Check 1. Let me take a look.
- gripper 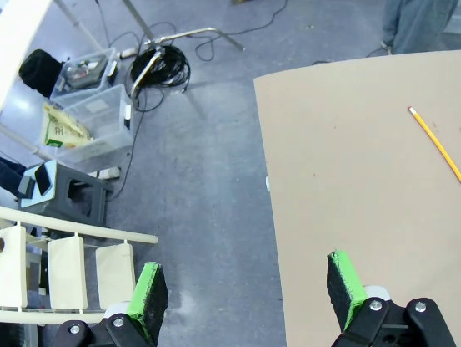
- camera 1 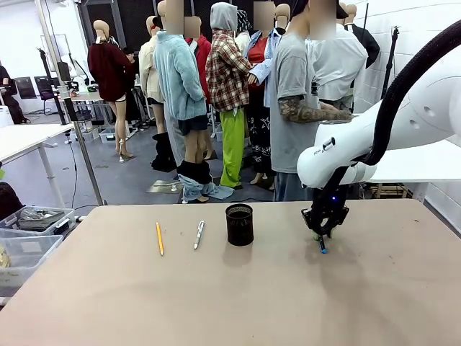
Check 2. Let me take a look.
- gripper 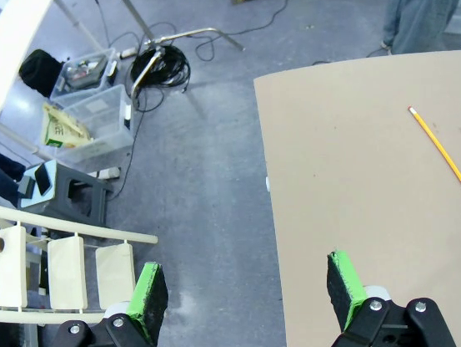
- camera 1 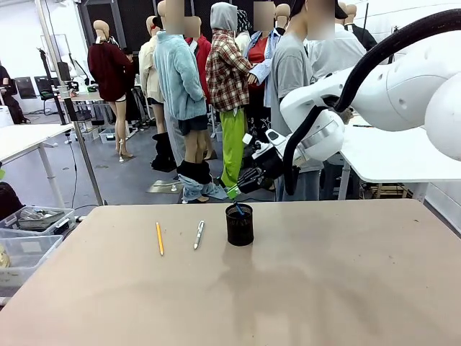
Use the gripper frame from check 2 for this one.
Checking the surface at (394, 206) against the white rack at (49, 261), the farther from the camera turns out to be the white rack at (49, 261).
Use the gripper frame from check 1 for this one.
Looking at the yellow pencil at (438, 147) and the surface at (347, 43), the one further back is the surface at (347, 43).
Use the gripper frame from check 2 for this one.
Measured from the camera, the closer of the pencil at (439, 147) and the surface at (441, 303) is the surface at (441, 303).
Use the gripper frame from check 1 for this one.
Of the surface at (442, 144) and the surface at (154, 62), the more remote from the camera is the surface at (154, 62).
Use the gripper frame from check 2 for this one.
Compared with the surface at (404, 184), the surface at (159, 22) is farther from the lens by 168.6 cm.
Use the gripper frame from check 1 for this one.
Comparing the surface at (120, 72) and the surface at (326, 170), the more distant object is the surface at (120, 72).
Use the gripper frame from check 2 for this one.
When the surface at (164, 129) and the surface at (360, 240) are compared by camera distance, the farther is the surface at (164, 129).
